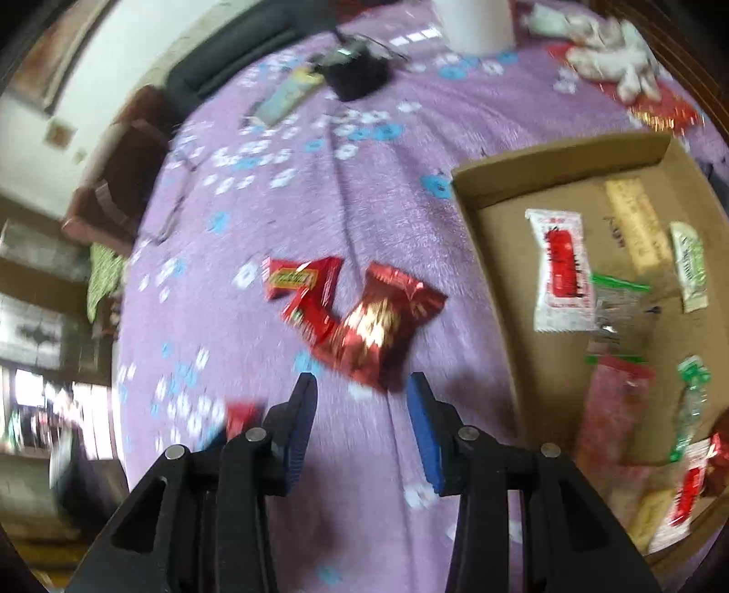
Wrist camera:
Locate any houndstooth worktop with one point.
I don't see any houndstooth worktop in this image.
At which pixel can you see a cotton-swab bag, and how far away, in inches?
I don't see the cotton-swab bag anywhere in the frame.
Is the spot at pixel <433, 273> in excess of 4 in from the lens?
Yes
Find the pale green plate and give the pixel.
There isn't a pale green plate in this view.
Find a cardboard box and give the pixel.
<565, 164>
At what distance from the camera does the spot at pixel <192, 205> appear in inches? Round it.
12 in
